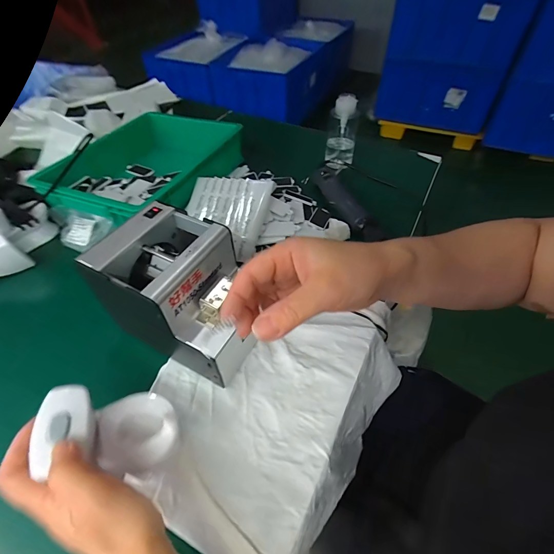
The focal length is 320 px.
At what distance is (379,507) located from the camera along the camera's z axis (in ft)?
1.161

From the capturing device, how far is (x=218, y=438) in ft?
1.170

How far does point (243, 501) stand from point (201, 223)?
0.995 ft

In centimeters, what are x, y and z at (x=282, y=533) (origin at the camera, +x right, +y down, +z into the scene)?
(0.6, 24.3, 30.1)

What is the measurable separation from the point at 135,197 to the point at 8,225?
0.657 feet

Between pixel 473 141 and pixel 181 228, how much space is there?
7.382 feet

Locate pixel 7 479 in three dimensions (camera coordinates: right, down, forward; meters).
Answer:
(-0.197, 0.148, 0.232)

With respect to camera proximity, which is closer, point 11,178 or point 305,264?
point 305,264

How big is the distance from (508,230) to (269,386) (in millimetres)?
312

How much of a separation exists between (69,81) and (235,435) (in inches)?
43.30

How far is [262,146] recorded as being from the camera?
0.834 metres

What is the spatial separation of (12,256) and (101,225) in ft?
0.442

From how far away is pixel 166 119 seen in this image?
2.287 ft

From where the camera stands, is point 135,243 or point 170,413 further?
point 135,243

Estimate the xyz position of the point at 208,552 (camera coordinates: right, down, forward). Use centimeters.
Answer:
(-6.3, 25.3, 29.2)

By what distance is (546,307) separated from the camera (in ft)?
1.023

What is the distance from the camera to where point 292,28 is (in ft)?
6.763

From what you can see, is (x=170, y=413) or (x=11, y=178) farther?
(x=11, y=178)

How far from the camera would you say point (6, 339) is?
1.802 feet

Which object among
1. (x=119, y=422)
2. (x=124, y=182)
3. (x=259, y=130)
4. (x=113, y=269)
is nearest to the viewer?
(x=119, y=422)

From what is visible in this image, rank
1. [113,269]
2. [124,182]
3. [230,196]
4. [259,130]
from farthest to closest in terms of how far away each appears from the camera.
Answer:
1. [259,130]
2. [124,182]
3. [230,196]
4. [113,269]

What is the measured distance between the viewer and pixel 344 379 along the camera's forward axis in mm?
398

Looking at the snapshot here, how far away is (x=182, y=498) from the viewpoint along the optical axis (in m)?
0.317
